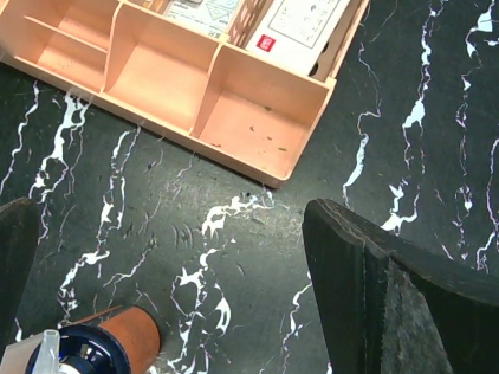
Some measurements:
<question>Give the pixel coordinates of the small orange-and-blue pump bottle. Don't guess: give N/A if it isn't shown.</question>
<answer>x=114, y=352</answer>
